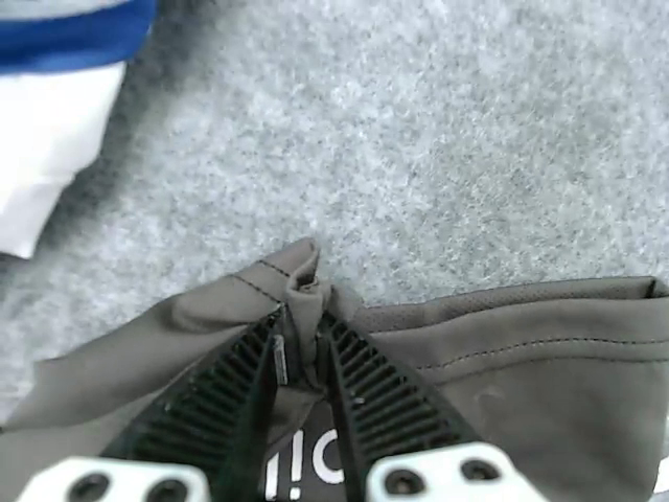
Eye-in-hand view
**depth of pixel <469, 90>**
That's 12.8 cm.

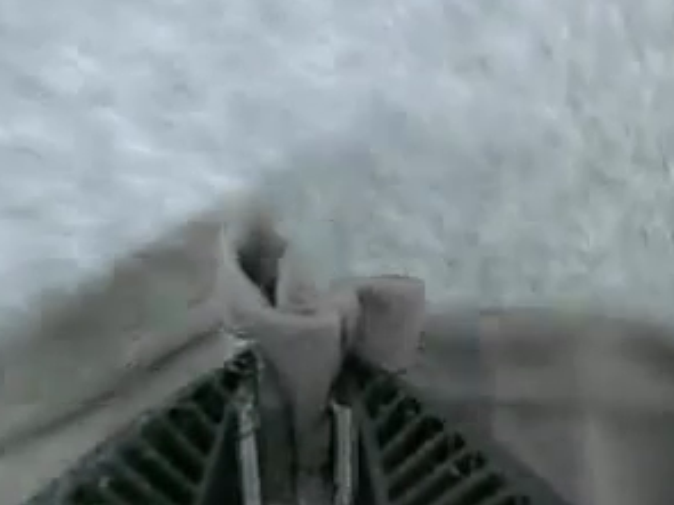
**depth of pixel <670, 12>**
That's 19.6 cm.

